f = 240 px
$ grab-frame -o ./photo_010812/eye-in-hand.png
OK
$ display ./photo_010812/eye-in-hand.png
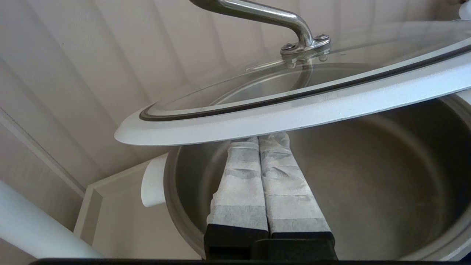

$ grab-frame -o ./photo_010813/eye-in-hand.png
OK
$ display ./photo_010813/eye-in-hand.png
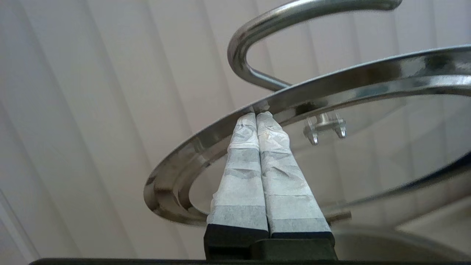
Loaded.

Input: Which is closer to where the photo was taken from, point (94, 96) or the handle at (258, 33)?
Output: the handle at (258, 33)
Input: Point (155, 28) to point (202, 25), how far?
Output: 6.5 cm
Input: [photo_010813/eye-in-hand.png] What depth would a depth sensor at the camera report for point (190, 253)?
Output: 40.4 cm
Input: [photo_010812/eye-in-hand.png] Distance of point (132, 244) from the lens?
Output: 35.9 cm
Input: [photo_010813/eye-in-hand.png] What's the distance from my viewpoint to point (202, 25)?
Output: 33.6 cm
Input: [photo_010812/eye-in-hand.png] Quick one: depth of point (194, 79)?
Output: 42.2 cm
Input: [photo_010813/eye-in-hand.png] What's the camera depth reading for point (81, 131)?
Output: 33.6 cm
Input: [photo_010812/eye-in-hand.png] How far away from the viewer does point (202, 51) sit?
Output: 40.1 cm
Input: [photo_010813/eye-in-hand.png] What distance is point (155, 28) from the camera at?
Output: 32.7 cm
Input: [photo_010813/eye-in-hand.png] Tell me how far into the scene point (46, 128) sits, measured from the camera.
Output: 32.8 cm
